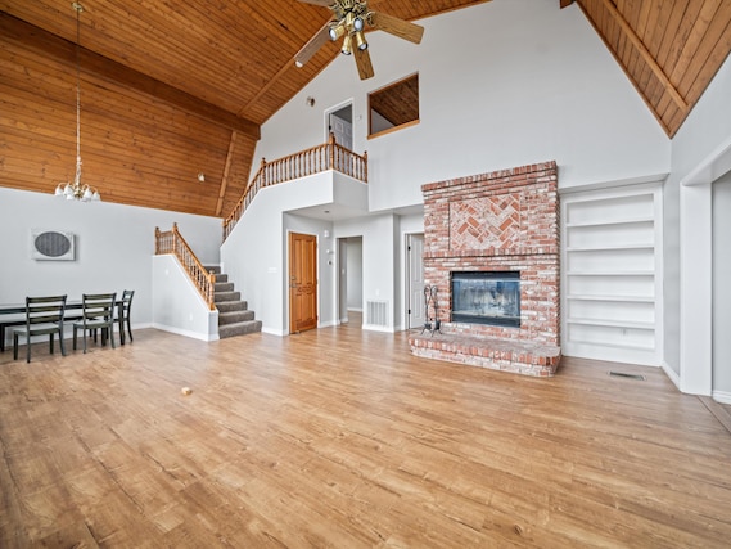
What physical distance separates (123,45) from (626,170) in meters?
8.13

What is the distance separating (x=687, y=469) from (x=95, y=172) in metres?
9.49

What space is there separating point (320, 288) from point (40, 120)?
577 cm

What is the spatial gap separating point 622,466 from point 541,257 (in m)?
2.99

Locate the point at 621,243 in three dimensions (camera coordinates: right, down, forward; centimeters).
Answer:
(364, -44, 449)

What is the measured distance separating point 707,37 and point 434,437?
373cm

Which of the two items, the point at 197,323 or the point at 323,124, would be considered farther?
the point at 323,124

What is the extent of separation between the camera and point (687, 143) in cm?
324

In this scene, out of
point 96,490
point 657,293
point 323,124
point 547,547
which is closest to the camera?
point 547,547

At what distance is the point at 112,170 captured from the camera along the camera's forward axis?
6.78 m

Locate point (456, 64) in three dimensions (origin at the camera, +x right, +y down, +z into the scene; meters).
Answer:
(1.57, -3.59, 5.46)

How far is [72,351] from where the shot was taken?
17.5 ft

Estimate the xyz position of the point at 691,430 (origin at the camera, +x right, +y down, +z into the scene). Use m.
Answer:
(2.67, 1.27, 2.57)

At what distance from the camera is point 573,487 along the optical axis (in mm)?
1900

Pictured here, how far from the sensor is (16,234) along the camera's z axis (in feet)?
19.9

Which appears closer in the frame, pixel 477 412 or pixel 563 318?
pixel 477 412

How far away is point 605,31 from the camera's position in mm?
4003

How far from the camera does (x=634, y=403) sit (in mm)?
3088

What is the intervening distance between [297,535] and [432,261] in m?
4.51

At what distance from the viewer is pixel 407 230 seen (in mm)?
7052

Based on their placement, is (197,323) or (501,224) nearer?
(501,224)

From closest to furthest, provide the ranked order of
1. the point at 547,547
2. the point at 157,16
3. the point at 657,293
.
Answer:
the point at 547,547 → the point at 657,293 → the point at 157,16

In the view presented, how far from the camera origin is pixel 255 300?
288 inches
